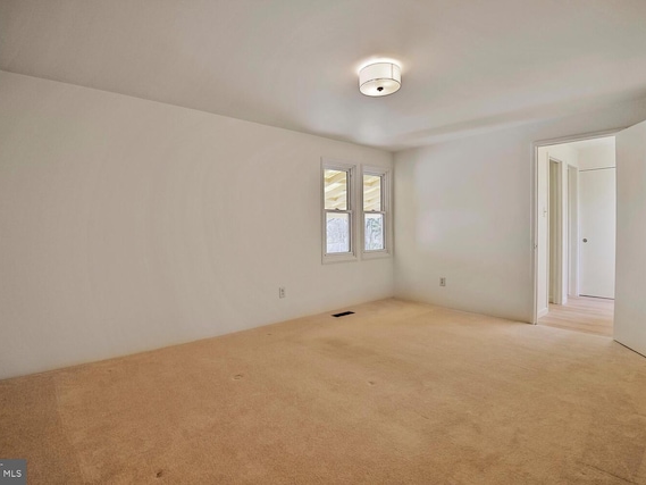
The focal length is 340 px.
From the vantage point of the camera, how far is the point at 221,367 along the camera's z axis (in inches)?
113

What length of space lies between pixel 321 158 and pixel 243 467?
12.5ft

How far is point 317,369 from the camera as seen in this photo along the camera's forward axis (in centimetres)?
284

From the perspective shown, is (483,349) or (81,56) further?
(483,349)

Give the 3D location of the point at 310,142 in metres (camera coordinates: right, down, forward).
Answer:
(-0.17, -1.34, 4.56)

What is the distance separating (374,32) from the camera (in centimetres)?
211

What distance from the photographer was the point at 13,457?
67.0 inches

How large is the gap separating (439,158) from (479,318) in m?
2.34

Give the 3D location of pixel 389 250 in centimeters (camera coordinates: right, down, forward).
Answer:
(111, 13, 571)

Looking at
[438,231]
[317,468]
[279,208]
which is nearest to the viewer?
[317,468]

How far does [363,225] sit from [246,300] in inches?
86.8

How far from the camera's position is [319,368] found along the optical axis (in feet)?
9.40

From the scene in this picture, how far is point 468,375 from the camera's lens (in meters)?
2.74

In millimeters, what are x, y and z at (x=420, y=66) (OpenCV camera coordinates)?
(731, -1324, 2589)

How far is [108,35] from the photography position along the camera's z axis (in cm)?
210

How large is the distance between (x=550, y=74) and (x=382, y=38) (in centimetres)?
157

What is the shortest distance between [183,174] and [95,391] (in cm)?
206

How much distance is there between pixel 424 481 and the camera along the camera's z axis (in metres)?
1.58

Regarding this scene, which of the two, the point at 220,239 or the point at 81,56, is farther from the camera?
the point at 220,239

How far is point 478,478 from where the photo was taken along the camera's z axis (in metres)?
1.59

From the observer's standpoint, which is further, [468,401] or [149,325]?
[149,325]

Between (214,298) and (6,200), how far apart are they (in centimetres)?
193

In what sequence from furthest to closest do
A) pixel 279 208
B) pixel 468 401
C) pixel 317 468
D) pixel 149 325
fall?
pixel 279 208
pixel 149 325
pixel 468 401
pixel 317 468
